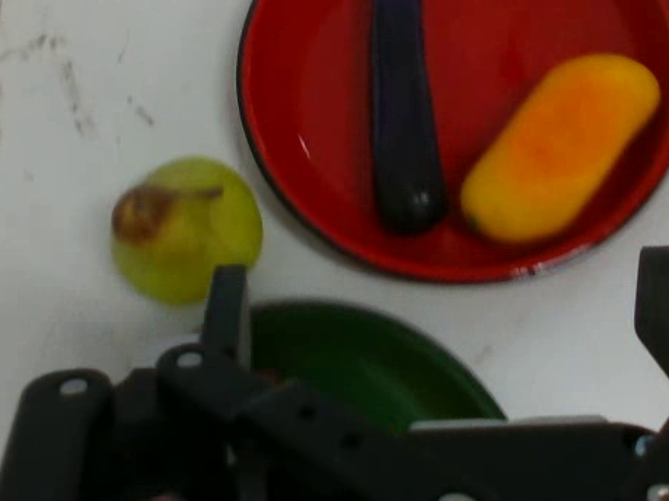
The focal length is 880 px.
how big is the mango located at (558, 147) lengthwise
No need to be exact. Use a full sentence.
In the real world, the longest dimension of the mango located at (558, 147) is about 5 inches.

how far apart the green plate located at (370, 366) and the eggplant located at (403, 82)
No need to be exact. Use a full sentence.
The straight-line distance between the green plate located at (370, 366) and the eggplant located at (403, 82) is 6 inches.

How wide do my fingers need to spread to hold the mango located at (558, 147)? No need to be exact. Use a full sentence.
The physical width of the mango located at (558, 147) comes out to 2 inches.

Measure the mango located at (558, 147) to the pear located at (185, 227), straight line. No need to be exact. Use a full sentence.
Going straight from the mango located at (558, 147) to the pear located at (185, 227) covers 7 inches.

